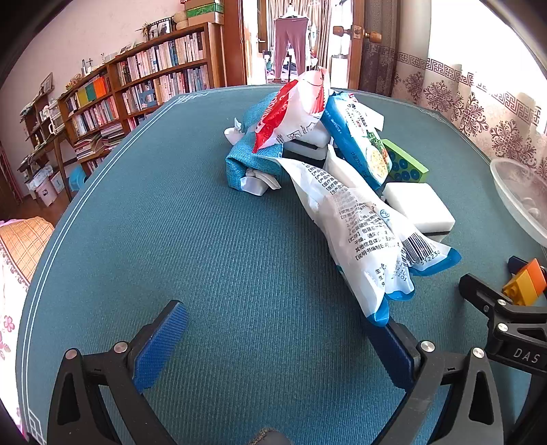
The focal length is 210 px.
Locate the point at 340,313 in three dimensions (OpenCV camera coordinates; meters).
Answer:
(0.037, 0.041, 0.110)

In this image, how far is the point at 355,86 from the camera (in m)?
0.571

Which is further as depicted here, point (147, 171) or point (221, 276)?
point (147, 171)

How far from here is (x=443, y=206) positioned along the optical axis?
125mm

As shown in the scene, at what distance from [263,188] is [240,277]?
7.5cm

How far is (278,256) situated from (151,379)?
4.02 inches

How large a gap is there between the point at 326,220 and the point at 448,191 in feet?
0.621

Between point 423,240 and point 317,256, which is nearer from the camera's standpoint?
point 423,240

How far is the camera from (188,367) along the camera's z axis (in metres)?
0.092

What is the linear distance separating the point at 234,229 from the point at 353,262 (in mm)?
88

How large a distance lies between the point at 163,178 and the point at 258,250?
0.455 feet

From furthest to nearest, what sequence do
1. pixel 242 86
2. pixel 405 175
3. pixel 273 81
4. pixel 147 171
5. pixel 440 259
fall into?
1. pixel 273 81
2. pixel 242 86
3. pixel 147 171
4. pixel 405 175
5. pixel 440 259

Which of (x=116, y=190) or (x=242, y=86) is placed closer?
(x=116, y=190)

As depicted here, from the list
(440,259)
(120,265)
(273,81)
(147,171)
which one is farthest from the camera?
(273,81)

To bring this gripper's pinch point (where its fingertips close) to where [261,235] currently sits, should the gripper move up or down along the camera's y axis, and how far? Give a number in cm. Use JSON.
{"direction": "up", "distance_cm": 3.8}

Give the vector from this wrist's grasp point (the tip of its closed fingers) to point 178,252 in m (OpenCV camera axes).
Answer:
(-0.068, -0.026, 0.006)

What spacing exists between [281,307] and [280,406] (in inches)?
2.20

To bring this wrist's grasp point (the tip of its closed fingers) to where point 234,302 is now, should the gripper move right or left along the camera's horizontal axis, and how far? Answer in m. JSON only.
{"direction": "left", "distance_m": 0.023}

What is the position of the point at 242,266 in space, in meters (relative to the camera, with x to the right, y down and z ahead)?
(-0.021, 0.016, 0.130)

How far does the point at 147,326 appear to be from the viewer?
0.263 feet

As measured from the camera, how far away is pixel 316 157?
0.554ft

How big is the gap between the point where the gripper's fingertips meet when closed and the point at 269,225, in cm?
4.9

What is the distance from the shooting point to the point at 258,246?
13.9cm

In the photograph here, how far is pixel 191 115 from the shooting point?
30.4 centimetres

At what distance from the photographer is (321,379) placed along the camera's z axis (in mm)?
89

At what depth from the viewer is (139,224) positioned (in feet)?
0.504

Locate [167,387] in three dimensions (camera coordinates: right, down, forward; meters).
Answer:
(-0.059, 0.081, 0.083)
